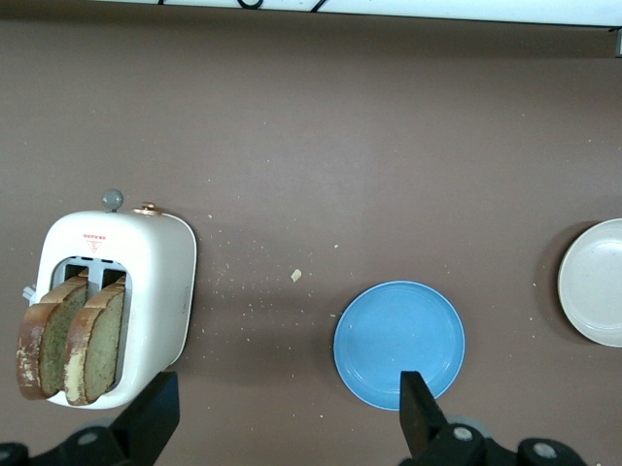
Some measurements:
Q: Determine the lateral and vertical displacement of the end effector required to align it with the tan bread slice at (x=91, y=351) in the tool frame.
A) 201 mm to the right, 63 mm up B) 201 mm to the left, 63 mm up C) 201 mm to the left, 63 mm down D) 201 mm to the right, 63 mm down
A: C
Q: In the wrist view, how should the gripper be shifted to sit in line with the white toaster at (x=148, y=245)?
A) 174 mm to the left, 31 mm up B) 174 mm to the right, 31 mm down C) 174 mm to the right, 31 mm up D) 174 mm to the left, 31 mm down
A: A
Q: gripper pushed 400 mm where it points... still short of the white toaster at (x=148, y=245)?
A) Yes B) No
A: B
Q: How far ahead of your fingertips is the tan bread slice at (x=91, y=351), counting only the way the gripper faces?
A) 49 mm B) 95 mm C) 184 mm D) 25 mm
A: C
